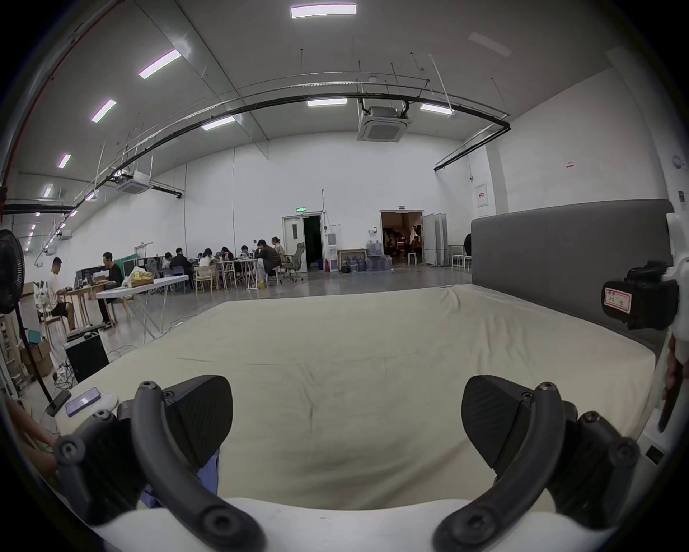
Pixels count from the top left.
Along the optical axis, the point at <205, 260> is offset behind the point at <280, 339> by 3.65 m.
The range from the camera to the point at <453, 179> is 6.99 m.
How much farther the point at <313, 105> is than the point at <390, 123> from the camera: 1.29 m.
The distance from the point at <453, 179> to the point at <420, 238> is 2.90 m.
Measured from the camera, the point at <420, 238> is 7.61 m away.
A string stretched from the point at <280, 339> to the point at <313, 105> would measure 6.55 m.
